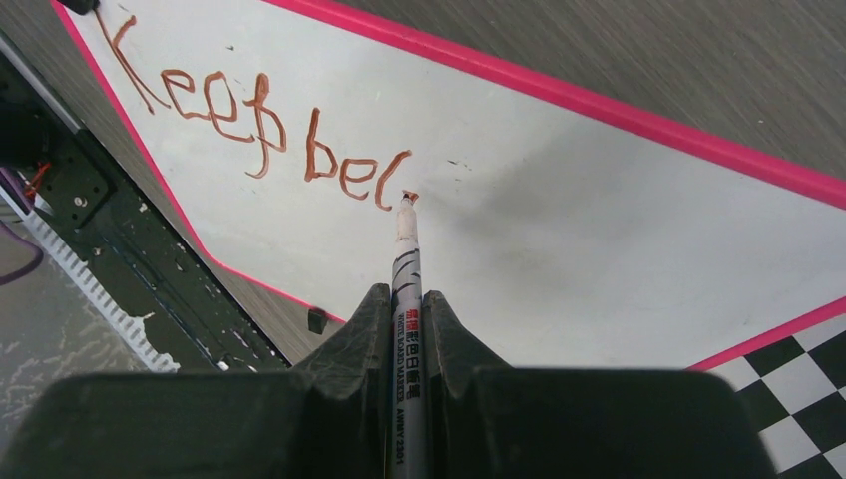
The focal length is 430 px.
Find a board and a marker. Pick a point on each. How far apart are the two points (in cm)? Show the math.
Board: at (633, 243), depth ≈ 17.2 cm
Marker: at (409, 454), depth ≈ 8.6 cm
Difference across the image ≈ 9.7 cm
Depth difference = 17.2 − 8.6 = 8.6 cm
Distance = √(difference across the image² + depth difference²) = √(9.7² + 8.6²) = 13.0 cm
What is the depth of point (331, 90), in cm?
17.1
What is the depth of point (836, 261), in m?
0.14
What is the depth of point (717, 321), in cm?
18.8
